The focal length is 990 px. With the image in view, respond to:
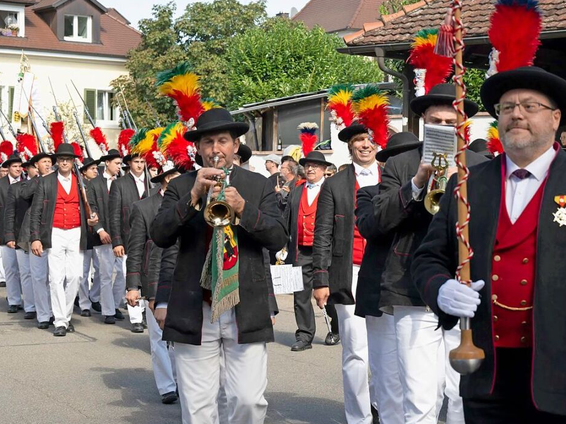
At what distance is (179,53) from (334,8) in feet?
66.3

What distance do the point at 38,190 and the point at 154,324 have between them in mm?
5090

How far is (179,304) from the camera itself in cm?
560

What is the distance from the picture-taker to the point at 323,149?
104 ft

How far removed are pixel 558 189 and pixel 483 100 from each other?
567 millimetres

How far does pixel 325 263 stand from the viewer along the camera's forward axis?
24.8 ft

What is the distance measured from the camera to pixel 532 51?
4071 millimetres

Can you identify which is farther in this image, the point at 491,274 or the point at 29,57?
the point at 29,57

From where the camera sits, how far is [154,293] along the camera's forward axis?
8.45 m

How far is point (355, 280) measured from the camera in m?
7.26

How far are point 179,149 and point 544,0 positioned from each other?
31.8 ft

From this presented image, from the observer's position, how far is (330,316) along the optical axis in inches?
457

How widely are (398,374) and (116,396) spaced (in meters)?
3.34

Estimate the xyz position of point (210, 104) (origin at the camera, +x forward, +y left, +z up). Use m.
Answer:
(6.33, 0.46, 0.69)

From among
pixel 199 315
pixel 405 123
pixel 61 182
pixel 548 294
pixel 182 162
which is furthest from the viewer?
pixel 405 123

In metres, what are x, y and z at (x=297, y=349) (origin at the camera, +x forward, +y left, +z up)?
(10.89, -0.16, -1.50)

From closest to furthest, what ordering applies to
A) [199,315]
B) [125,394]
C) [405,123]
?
[199,315], [125,394], [405,123]

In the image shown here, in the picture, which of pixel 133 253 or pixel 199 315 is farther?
pixel 133 253

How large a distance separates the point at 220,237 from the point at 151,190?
7.18 m

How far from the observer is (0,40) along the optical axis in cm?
5012

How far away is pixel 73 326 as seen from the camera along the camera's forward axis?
1307 centimetres

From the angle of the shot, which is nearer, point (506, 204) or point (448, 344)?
point (506, 204)

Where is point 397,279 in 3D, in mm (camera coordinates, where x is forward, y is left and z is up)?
(5721, -661, -387)
